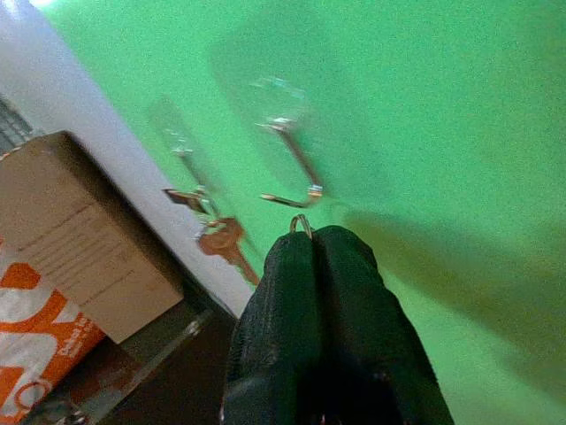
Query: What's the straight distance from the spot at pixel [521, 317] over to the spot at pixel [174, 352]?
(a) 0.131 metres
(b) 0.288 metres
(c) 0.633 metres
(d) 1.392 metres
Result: (c)
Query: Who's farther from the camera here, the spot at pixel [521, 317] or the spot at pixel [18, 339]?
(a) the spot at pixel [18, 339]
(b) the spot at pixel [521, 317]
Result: (a)
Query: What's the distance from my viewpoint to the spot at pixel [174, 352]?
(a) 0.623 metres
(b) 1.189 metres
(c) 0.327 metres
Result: (a)
